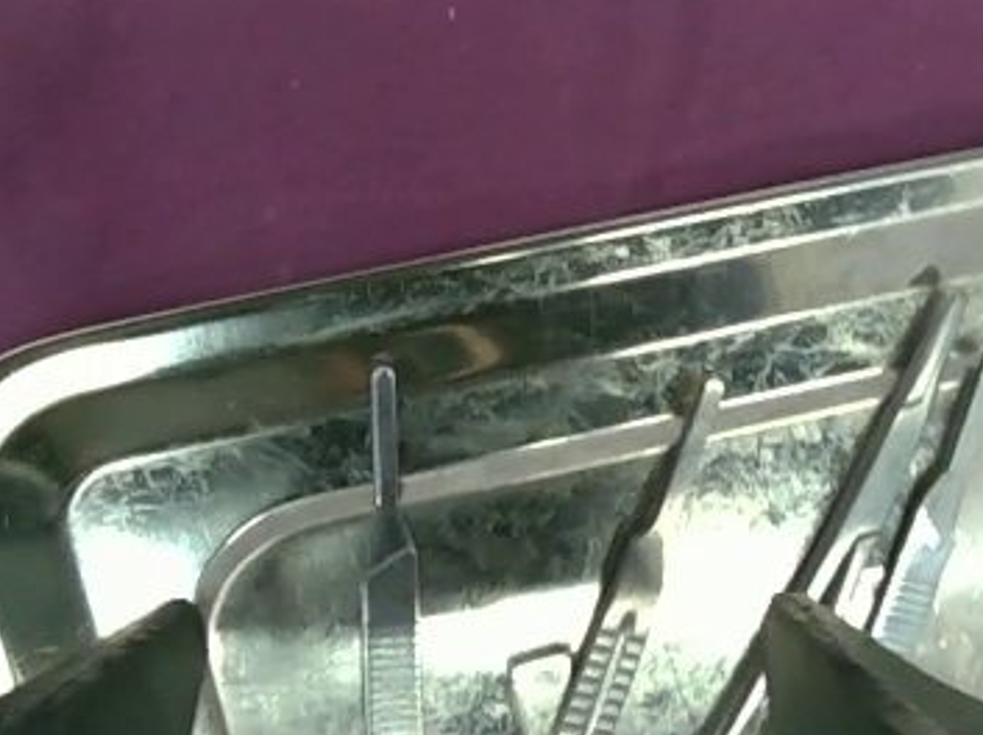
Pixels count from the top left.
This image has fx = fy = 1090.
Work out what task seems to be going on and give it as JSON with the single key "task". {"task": "picking up or sorting metal instruments in a tray with a gripper"}
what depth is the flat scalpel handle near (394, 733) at about 18.7 cm
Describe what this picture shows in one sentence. Two dark gripper fingers reach in from the bottom corners over a scratched, shiny metal tray holding several slim metal instruments, with a purple surface behind it.
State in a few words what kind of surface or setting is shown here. a shiny metal tray on a purple surface
